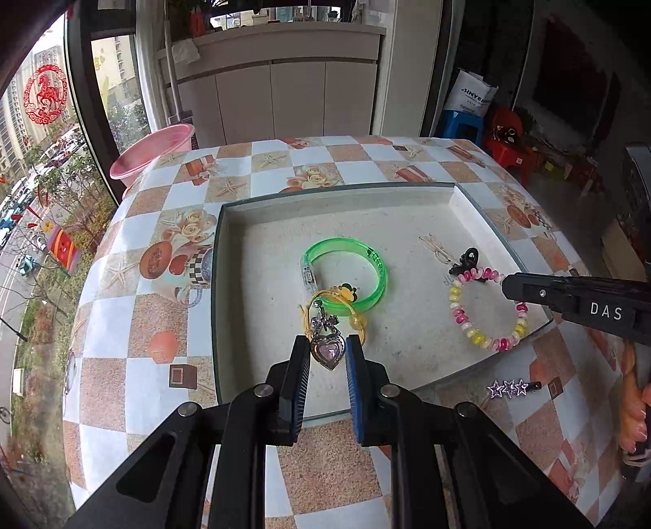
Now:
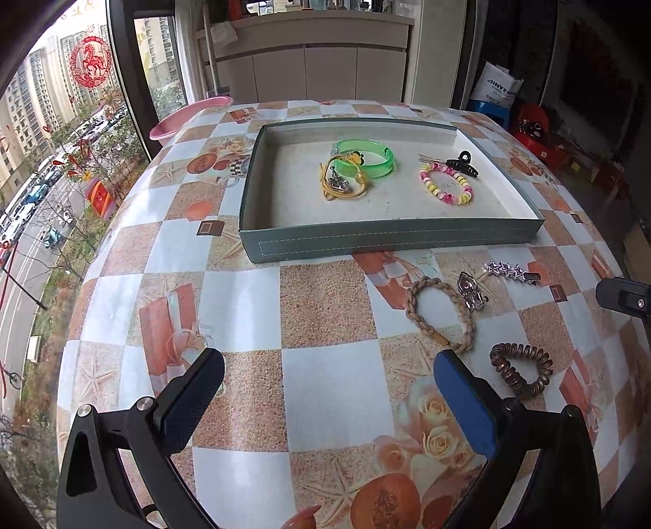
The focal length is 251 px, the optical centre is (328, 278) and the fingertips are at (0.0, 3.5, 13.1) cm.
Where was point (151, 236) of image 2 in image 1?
[119, 380]
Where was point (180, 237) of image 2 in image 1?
[151, 389]
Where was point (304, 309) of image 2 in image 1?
[308, 478]
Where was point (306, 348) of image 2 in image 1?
[316, 511]
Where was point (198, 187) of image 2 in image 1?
[156, 304]
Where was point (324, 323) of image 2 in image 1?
[330, 488]
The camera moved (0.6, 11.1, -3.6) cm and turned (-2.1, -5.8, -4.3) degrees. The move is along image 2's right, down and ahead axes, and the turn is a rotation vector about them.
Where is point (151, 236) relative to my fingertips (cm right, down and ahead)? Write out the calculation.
In image 1: (119, 380)
Lens distortion: too large to triangulate
Depth ≈ 20.4 cm
Right of the camera ≈ -17.8 cm
Down from the camera ≈ -4.2 cm
From the fingertips = (right, down, depth) − fingertips = (-17.8, -4.2, 20.4) − (0.0, 3.5, 13.1) = (-17.8, -7.7, 7.3) cm
Would closing now pinch that exact spot? no
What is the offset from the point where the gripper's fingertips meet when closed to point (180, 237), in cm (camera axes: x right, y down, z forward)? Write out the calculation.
In image 1: (151, 389)
Lens distortion: too large to triangulate
Depth ≈ 20.4 cm
Right of the camera ≈ -13.8 cm
Down from the camera ≈ -3.8 cm
From the fingertips = (right, down, depth) − fingertips = (-13.8, -3.8, 20.4) − (0.0, 3.5, 13.1) = (-13.8, -7.3, 7.3) cm
Would closing now pinch that exact spot? no
